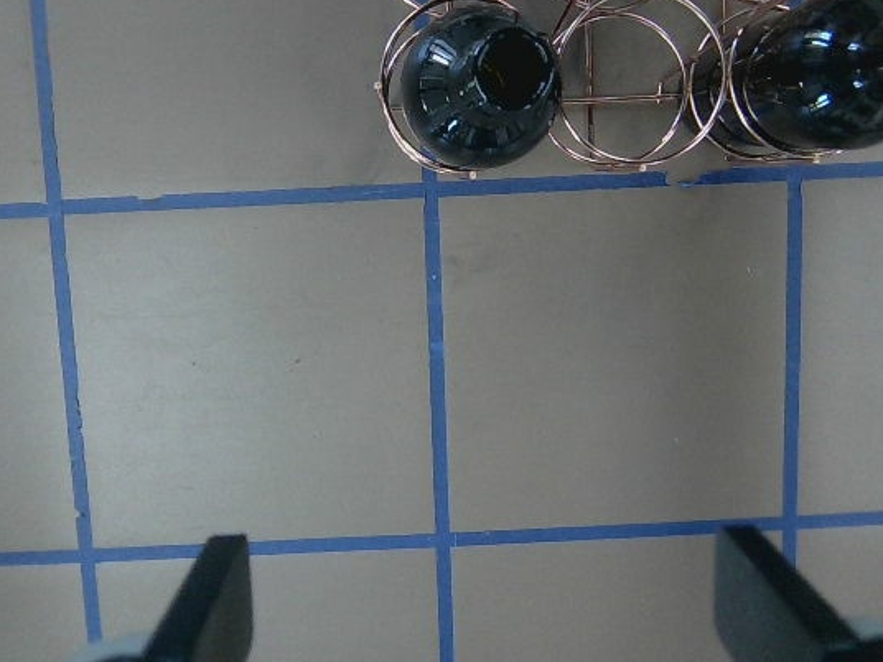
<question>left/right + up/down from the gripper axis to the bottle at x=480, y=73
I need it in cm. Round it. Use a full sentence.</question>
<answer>In the gripper frame, pointing the fingers straight at the bottle at x=480, y=73 calls for a shift of 1 centimetre to the right and 11 centimetres up.</answer>
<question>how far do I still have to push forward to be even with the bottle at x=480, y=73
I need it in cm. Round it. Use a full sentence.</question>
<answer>To be level with the bottle at x=480, y=73, the gripper must still advance 9 centimetres.</answer>
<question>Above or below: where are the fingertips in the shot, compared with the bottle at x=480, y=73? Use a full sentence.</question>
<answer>In the shot, the fingertips are below the bottle at x=480, y=73.</answer>
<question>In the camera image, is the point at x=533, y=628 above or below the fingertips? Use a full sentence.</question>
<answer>In the camera image, the point at x=533, y=628 is below the fingertips.</answer>
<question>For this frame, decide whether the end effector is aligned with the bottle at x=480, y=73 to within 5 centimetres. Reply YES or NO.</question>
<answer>NO</answer>
